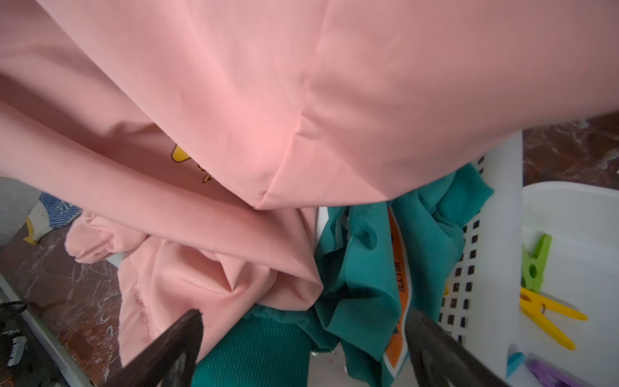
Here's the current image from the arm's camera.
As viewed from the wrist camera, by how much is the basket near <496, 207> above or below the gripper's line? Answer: 1.6 centimeters up relative to the gripper axis.
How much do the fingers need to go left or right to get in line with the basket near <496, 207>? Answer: Roughly 12.8 centimeters right for the basket near <496, 207>.
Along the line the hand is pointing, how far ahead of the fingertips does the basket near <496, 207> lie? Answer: I'd say 6.4 centimeters.
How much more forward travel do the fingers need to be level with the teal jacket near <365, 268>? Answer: 2.7 centimeters ahead.
